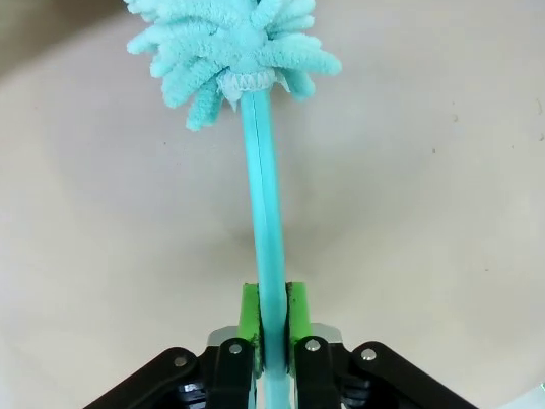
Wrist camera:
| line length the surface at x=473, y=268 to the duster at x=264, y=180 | 7.0 inches |
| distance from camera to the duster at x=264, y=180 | 4.7 inches |
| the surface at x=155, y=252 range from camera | 9.2 inches |
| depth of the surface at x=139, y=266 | 9.4 inches |
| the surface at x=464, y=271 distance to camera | 8.8 inches |
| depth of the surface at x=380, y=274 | 8.9 inches |
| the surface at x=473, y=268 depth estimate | 8.7 inches |
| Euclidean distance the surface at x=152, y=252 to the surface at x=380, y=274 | 5.8 inches |
